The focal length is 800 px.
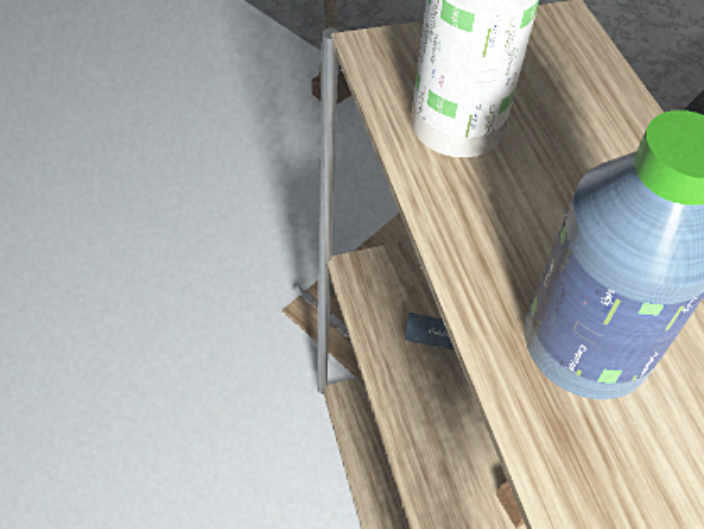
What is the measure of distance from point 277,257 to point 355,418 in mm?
217

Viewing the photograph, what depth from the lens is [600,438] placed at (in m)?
0.325

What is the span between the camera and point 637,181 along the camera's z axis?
0.850ft

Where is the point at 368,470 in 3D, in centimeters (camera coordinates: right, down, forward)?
(1.7, 19.5, 78.4)

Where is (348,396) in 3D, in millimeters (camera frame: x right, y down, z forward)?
(-2, 132, 827)

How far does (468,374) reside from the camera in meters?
0.340

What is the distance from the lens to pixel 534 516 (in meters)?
0.306

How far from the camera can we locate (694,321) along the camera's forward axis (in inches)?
14.07

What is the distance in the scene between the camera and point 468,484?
0.546 metres

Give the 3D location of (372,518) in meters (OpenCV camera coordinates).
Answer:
(0.020, 0.231, 0.759)

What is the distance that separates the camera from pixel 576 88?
0.443 meters

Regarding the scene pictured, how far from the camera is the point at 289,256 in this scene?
36.72 inches

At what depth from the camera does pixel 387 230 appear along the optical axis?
0.956 meters
